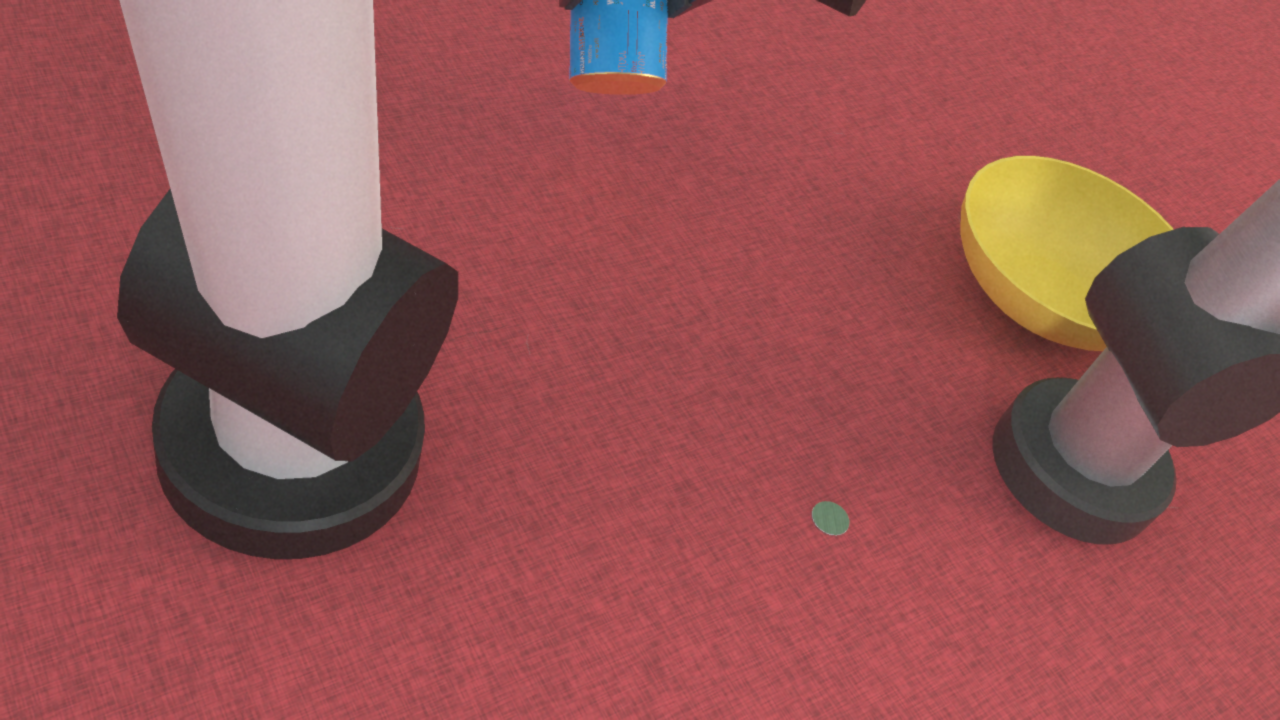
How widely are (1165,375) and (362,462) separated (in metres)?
0.441

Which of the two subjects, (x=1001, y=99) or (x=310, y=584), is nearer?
(x=310, y=584)

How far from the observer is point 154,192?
755mm

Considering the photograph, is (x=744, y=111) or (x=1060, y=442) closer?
(x=1060, y=442)

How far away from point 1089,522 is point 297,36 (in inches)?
22.42

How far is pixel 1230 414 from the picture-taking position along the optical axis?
0.668 meters

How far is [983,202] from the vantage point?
2.992 ft

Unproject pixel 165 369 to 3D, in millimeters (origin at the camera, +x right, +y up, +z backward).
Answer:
(-272, -5, -672)

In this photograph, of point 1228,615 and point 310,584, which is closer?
point 310,584

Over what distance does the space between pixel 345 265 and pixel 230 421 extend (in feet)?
0.461

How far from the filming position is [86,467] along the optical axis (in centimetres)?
62.1

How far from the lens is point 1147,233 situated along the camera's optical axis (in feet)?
3.002

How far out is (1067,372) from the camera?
2.804 feet

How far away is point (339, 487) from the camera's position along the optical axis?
2.000ft

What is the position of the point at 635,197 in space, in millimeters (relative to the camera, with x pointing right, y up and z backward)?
(-3, 120, -863)

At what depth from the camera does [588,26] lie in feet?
2.541

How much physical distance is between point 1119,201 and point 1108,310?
0.893ft
